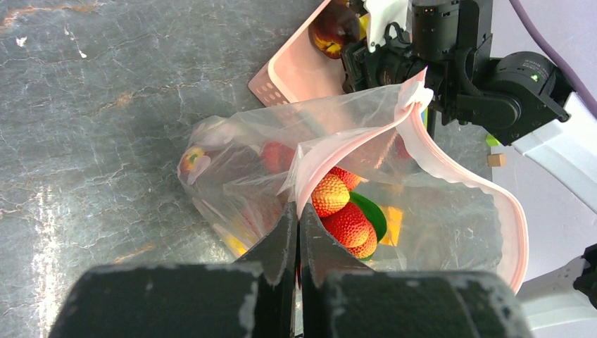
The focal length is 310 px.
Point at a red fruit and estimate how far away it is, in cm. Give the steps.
Pixel: (347, 224)
Opposite edges: (337, 212), (361, 244)
Span in the image = √((361 - 337)² + (244 - 212)²) = 40 px
Actual span ≈ 3.4 cm
Depth = focal length · actual span / span in the image = 310 · 3.4 / 40 = 26.4 cm
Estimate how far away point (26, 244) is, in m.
0.288
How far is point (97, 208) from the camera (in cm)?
32.0
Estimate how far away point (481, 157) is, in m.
0.767
